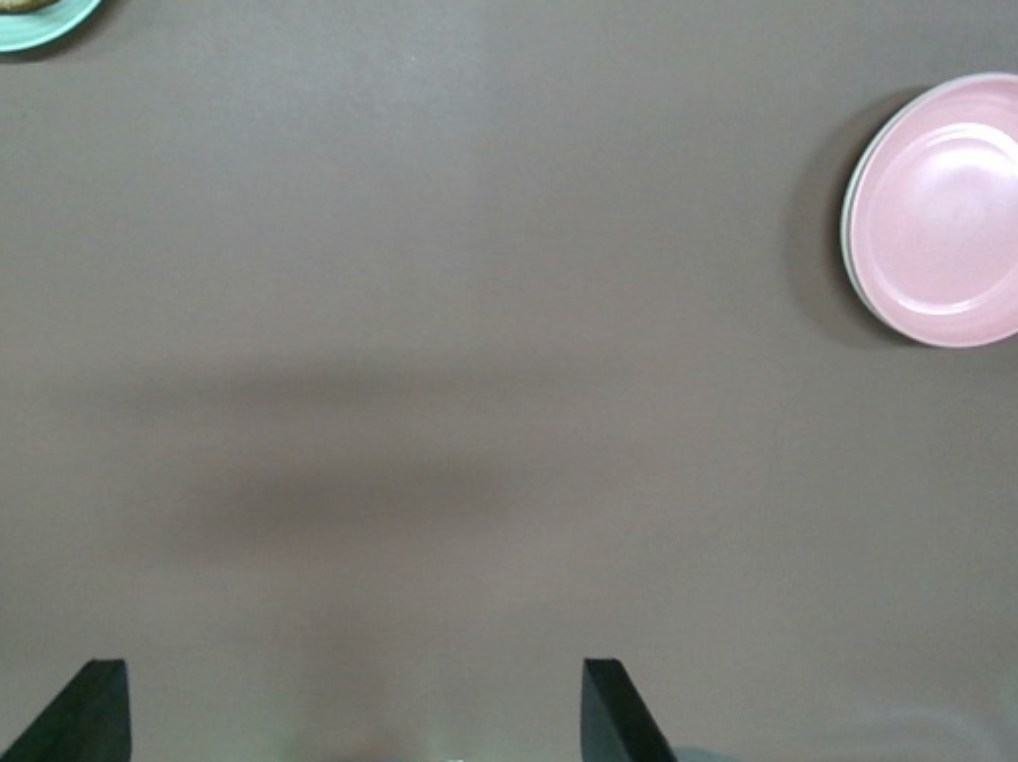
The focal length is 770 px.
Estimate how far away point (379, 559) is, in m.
0.64
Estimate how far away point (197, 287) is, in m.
0.57
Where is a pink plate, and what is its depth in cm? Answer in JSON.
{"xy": [939, 200], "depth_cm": 58.3}
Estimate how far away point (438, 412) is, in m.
0.61
